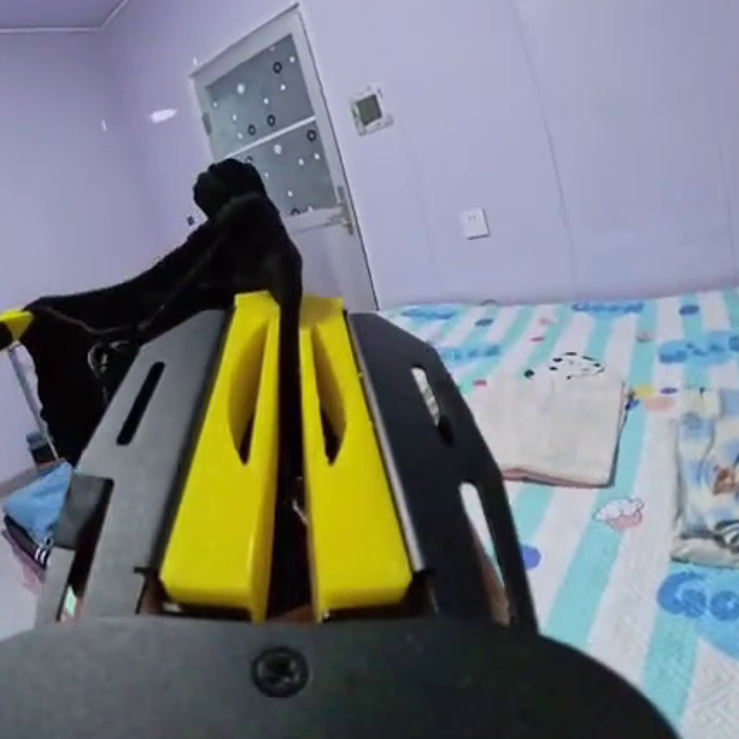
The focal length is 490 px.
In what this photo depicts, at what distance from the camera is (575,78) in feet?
4.582

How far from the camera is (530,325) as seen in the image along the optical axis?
162.5 cm

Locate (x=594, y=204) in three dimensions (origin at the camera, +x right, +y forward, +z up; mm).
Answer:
(794, 1561, 537)

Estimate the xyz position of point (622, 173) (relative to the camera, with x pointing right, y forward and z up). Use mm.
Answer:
(869, 1464, 615)

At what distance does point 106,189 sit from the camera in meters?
2.849

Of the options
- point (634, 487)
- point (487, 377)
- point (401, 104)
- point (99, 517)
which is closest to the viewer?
point (99, 517)

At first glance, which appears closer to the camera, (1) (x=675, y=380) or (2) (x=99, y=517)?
(2) (x=99, y=517)

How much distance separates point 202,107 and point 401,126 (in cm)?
131.4

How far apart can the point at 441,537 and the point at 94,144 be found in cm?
359.1

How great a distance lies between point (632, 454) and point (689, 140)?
1.095 m

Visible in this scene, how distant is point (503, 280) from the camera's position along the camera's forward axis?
1.882 meters

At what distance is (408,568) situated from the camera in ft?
0.222

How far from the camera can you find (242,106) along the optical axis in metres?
2.251

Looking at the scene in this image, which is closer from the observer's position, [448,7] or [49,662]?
[49,662]

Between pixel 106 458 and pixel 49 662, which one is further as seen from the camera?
pixel 106 458

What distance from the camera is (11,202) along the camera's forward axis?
2368 millimetres

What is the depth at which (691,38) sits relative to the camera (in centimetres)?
114.1

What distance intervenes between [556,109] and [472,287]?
2.504 ft

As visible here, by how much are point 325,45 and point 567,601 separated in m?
2.136

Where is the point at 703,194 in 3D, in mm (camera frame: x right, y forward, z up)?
(1102, 1344, 512)

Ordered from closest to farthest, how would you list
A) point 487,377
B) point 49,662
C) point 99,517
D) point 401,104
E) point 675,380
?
point 49,662 → point 99,517 → point 675,380 → point 487,377 → point 401,104

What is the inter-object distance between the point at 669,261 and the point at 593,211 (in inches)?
12.30

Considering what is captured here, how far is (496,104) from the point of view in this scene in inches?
62.45
